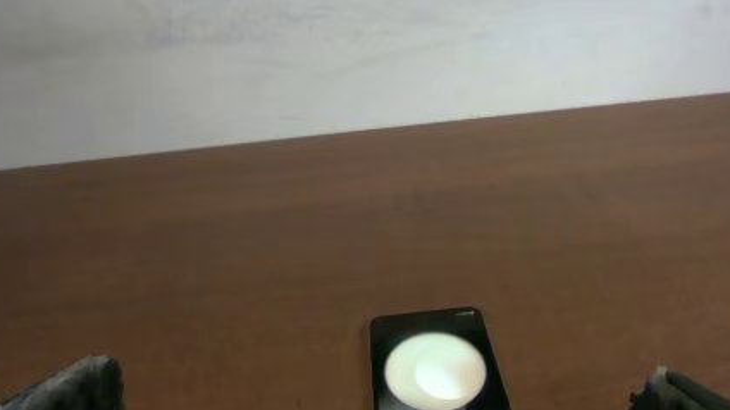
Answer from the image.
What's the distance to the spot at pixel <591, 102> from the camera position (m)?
0.631

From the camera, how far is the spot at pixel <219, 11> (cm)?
56.6

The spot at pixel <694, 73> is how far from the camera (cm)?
61.8

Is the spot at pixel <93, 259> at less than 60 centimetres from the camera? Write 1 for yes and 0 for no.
1

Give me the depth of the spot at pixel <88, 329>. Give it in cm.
39.2

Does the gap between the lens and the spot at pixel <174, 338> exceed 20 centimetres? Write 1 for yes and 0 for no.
1

